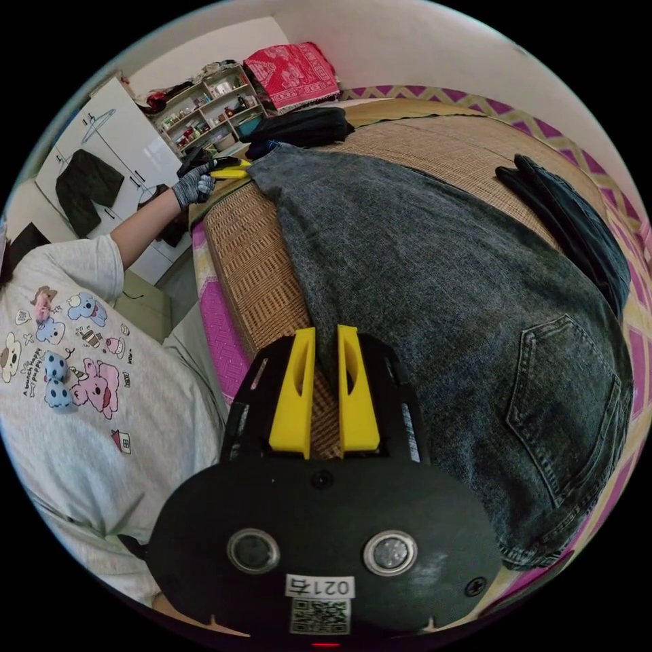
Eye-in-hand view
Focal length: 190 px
Could you tell me how far apart the surface at (x=465, y=452) and the surface at (x=219, y=423) really are? Answer in a sentence.

Measured point to point, the surface at (x=465, y=452) and the surface at (x=219, y=423) are 0.483 metres apart.

the depth at the surface at (x=367, y=236)? Answer in a sentence.

The depth of the surface at (x=367, y=236) is 0.237 metres.

How far away from the viewer does the surface at (x=314, y=159) sit? Answer in a sentence.

Along the camera's viewing axis, the surface at (x=314, y=159) is 0.415 metres out.

From the camera, how far is the surface at (x=429, y=261)? Answer in a sentence.

From where the picture was taken, the surface at (x=429, y=261) is about 0.198 metres away.

